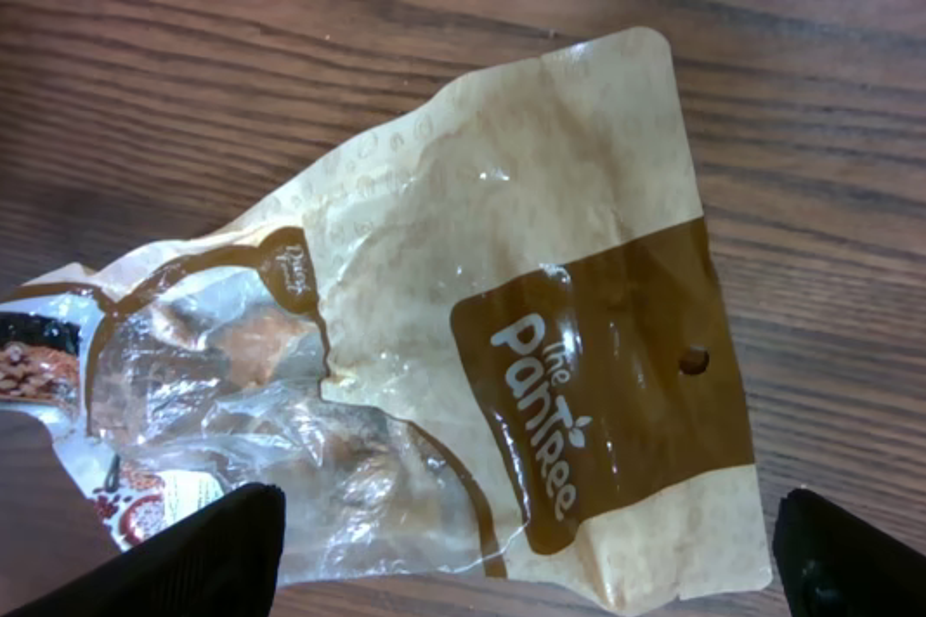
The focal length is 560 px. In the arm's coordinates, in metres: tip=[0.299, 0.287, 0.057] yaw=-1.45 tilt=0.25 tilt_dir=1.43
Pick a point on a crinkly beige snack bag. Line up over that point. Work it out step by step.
Crinkly beige snack bag: pixel (430, 349)
Spot straight below the gripper: (576, 395)
Error right in the picture ≈ -0.032 m
Error up in the picture ≈ 0.013 m
Picture right, in the arm's axes = (cos(yaw), sin(yaw)) = (cos(-1.45), sin(-1.45)) = (0.121, -0.993)
Picture up, in the arm's axes = (-sin(yaw), cos(yaw)) = (0.993, 0.121)
Move = error right × picture right + error up × picture up = -0.032 × (0.121, -0.993) + 0.013 × (0.993, 0.121) = (0.009, 0.033) m
Goal = tip + move = (0.299, 0.287) + (0.009, 0.033) = (0.308, 0.320) m
Distance to move = √(0.009² + 0.033²) = 0.034 m
Lined up to begin with (within 0.02 m)? 0.034 ≥ 0.02, so no
